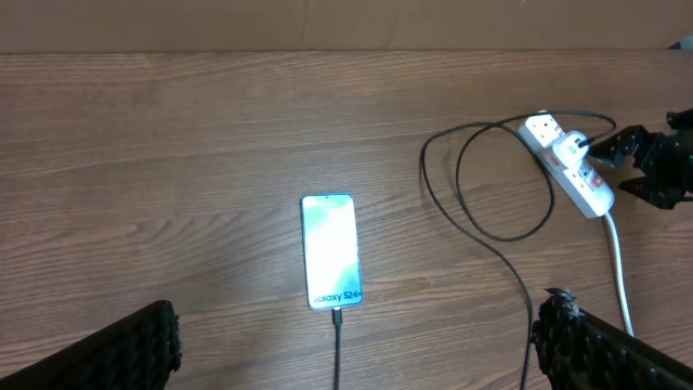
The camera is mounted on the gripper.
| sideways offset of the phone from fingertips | 0.024m to the left |
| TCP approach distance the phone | 0.347m |
